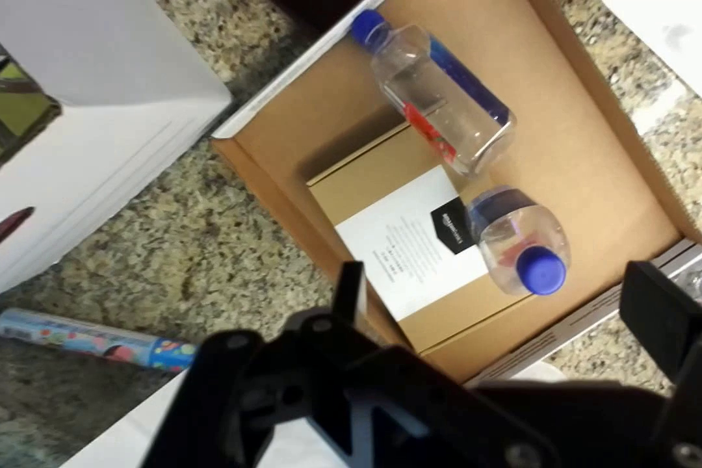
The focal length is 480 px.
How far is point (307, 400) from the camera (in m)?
0.116
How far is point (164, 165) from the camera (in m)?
0.487
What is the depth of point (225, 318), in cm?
55.7
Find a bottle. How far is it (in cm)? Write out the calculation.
Pixel: (453, 111)
Edges: (402, 113), (456, 58)
Size in pixels = √((456 − 402)² + (113 − 58)²) = 77 px
Real size ≈ 6.4 cm
Distance from the camera = focal length × real size ÷ size in pixels = 480 × 6.4 ÷ 77 = 39.9 cm
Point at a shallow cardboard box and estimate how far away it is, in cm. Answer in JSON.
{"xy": [577, 161], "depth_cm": 49.3}
